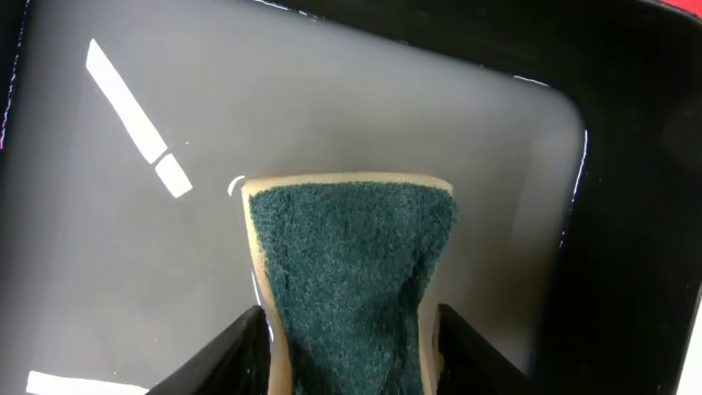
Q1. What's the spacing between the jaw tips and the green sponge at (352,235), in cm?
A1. approx. 2.8 centimeters

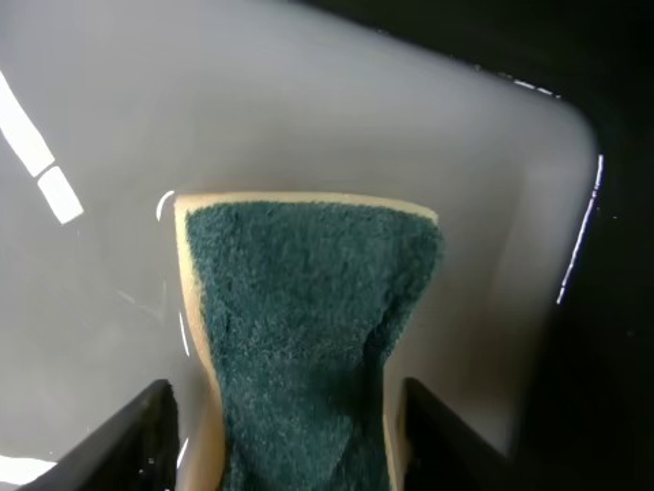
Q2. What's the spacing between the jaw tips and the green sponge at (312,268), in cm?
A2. approx. 3.3 centimeters

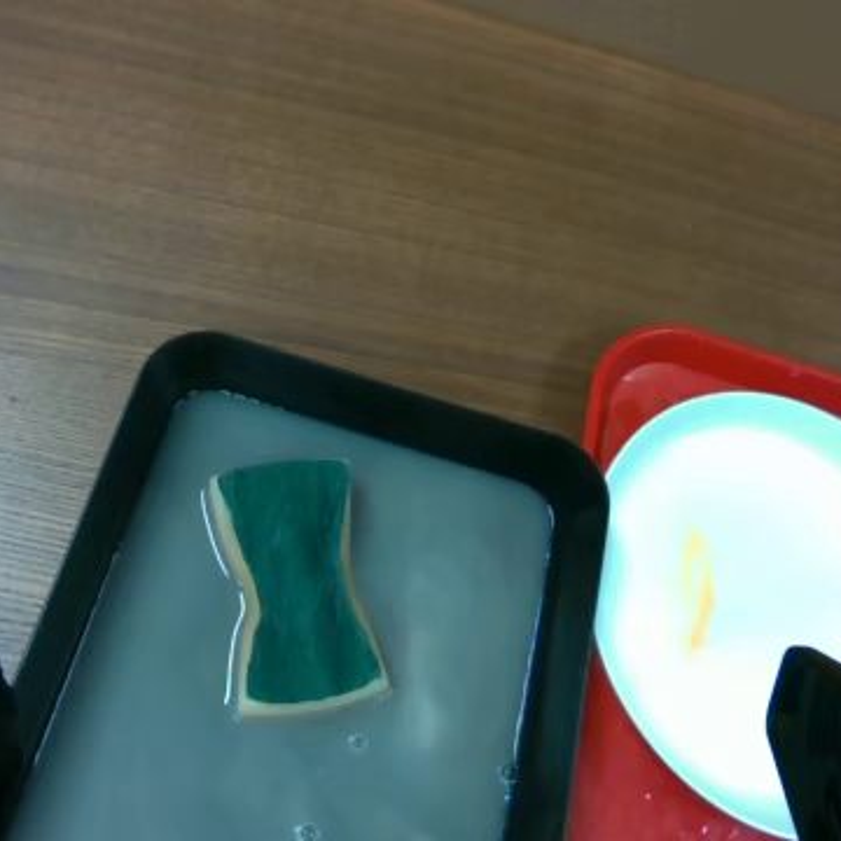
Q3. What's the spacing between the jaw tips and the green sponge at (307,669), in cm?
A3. approx. 17.9 centimeters

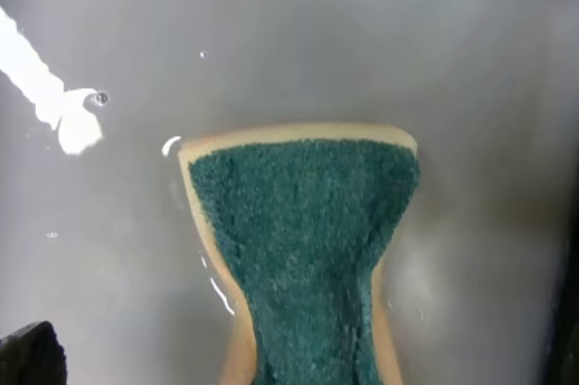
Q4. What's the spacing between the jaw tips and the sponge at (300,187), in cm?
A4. approx. 3.3 centimeters

